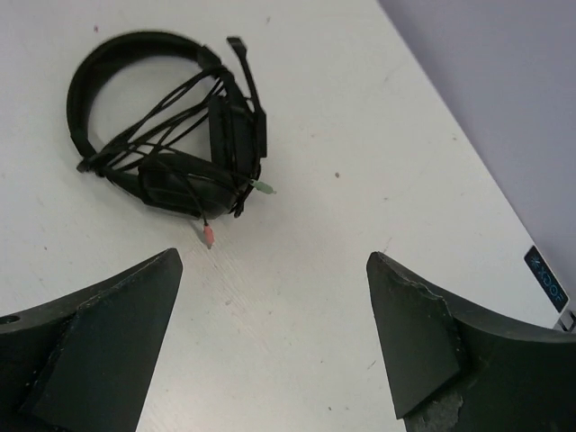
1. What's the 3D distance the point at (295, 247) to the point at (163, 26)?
0.284 metres.
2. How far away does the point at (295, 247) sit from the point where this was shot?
0.401 metres.
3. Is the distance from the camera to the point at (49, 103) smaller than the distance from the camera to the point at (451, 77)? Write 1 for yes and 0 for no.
1
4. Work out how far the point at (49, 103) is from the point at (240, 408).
0.354 metres.
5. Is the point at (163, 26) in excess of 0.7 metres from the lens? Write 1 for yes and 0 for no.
0
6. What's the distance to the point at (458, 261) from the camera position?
0.481 metres.
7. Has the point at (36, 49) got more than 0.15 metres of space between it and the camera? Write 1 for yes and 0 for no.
1
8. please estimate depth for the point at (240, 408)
0.356 metres.
